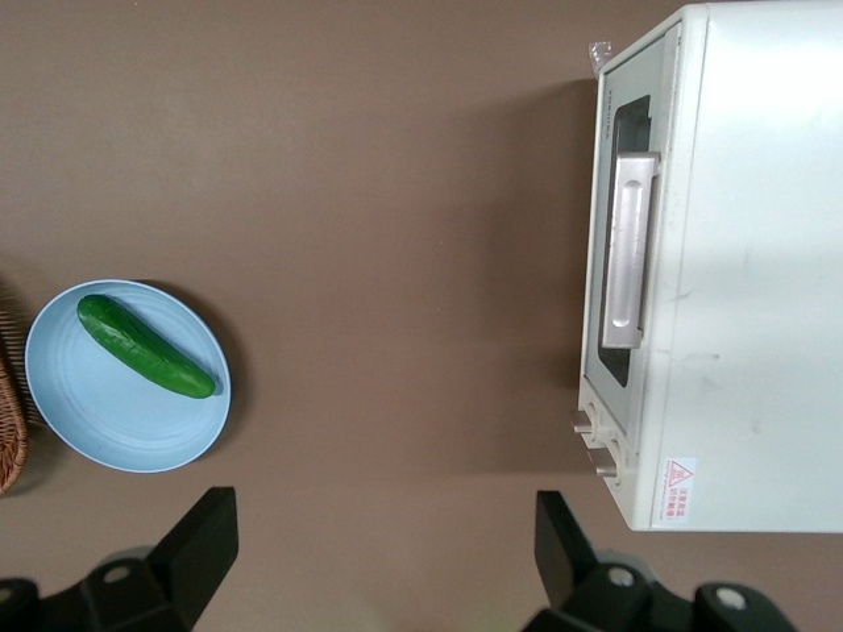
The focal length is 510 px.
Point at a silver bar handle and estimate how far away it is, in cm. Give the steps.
Pixel: (636, 170)
Edge pixels: (618, 347), (637, 153)
Size in pixels = √((637 - 618)² + (347 - 153)²) = 195 px
Physical size ≈ 13.1 cm
Depth = focal length × physical size / size in pixels = 510 × 13.1 / 195 = 34.3 cm
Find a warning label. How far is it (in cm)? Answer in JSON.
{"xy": [677, 481], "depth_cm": 36.6}
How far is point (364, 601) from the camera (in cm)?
65.2
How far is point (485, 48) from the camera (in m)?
0.484
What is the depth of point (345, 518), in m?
0.620
